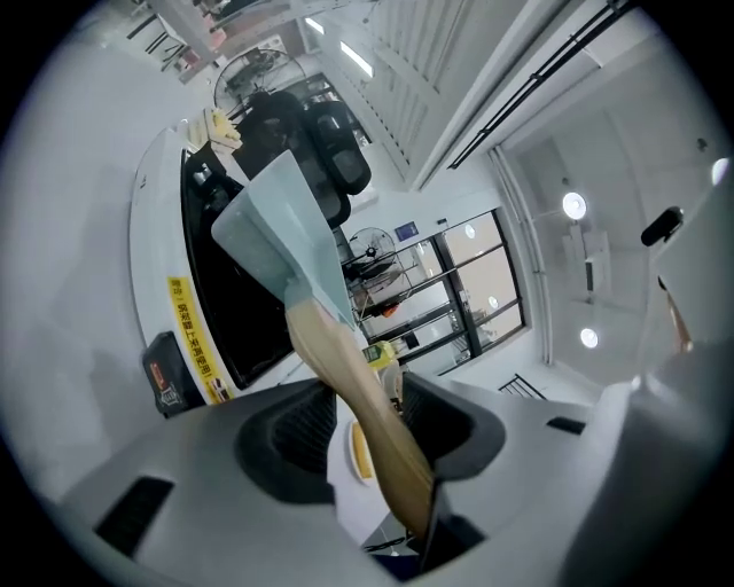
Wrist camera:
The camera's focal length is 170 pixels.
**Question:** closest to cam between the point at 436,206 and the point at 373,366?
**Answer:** The point at 373,366.

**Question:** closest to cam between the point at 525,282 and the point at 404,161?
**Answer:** The point at 404,161.

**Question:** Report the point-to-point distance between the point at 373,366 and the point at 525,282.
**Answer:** 520 centimetres.

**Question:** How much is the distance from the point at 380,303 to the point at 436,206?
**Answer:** 244 centimetres.

